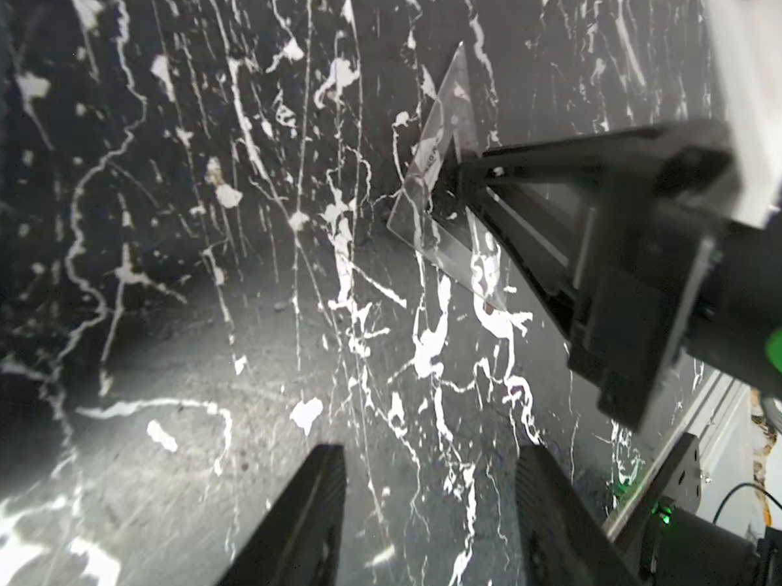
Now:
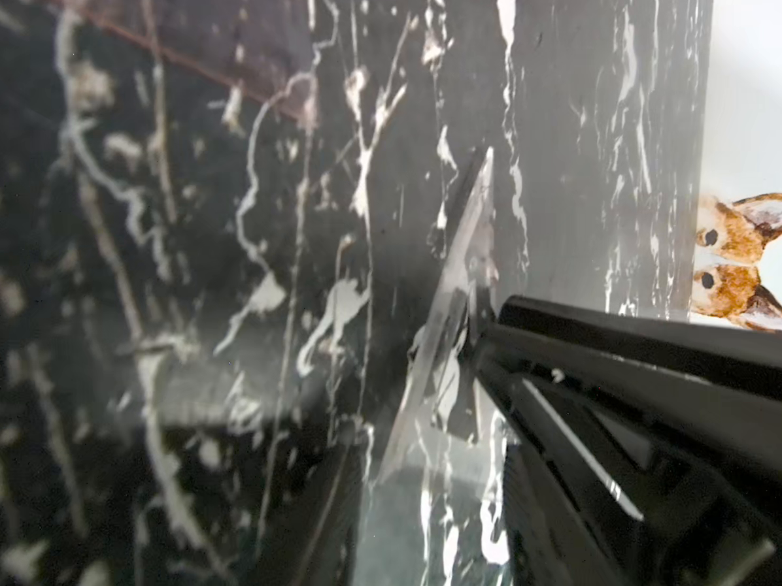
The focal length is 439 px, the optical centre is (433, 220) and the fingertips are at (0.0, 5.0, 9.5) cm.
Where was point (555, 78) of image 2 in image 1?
out of view
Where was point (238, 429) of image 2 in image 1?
[282, 122]
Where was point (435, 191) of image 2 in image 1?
[403, 21]
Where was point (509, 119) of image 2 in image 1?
out of view
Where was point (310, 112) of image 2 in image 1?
out of view
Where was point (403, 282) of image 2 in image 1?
[384, 75]
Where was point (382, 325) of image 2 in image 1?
[371, 98]
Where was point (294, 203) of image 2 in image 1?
[305, 2]
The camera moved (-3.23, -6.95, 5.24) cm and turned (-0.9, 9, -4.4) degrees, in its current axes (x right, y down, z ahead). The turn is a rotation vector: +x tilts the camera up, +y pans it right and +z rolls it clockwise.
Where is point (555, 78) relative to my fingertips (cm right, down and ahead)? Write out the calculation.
In image 1: out of view, so can't triangulate
Depth by eye ~ 15.9 cm
Right of the camera ~ 4.4 cm
Down from the camera ~ -4.9 cm
From the fingertips = (right, down, depth) - fingertips = (4.4, -4.9, 15.9) - (0.0, 5.0, 9.5) = (4.4, -9.9, 6.4) cm
Would closing now pinch that exact spot? no
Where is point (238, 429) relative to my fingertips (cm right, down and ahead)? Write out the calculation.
In image 1: (282, 122)
Lens distortion: small
Without the rotation = (282, 122) rotated by (0.9, -9, 4.4) degrees = (208, 93)
Disparity in y = 93 - 429 = -336 px
Pixels from centre = 93 - 220 = -127 px
Depth = (focal length * move down - pixels from centre * move ahead) / disparity = (439 * (-6.95) - (-127) * 5.24) / (-336) = (-3051.05 - (-665.48)) / (-336) = -2385.57 / (-336) = 7.1 cm
Right of the camera ~ -3.1 cm
Down from the camera ~ 3.2 cm
From the fingertips = (right, down, depth) - fingertips = (-3.1, 3.2, 7.1) - (0.0, 5.0, 9.5) = (-3.1, -1.8, -2.4) cm
Would closing now pinch that exact spot? no
